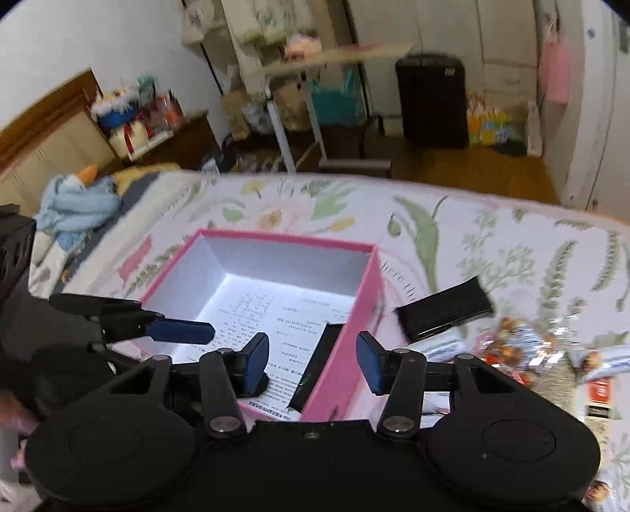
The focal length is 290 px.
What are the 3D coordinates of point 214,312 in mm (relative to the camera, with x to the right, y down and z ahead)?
(-156, 64, 456)

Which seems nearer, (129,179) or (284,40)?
(129,179)

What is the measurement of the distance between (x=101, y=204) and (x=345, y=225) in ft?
2.838

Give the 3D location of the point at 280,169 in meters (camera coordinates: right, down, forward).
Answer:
(-0.168, -0.577, 1.558)

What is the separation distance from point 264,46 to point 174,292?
1398 millimetres

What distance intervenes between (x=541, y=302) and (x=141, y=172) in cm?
132.8

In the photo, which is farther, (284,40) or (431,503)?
(284,40)

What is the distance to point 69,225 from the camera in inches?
29.48

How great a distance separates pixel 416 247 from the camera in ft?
1.432

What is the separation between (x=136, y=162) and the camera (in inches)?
42.42

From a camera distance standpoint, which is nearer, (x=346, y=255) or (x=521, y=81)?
(x=346, y=255)

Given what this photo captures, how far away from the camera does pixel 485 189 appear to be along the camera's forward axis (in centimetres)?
115.2

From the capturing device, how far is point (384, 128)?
1.651 m

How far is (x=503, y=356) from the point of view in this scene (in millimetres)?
258

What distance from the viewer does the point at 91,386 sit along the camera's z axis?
0.087 metres

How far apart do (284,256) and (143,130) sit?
4.134 feet

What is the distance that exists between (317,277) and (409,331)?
14.2 cm

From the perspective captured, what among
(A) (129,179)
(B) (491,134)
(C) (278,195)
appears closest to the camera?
(C) (278,195)

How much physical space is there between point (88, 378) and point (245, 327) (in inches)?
13.08

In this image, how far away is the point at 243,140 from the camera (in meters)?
1.802

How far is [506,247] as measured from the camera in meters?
0.387

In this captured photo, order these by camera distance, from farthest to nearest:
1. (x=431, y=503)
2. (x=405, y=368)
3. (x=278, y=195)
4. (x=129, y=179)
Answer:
(x=129, y=179) → (x=278, y=195) → (x=405, y=368) → (x=431, y=503)

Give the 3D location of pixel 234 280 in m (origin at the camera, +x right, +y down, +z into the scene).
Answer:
(-0.131, 0.012, 0.494)
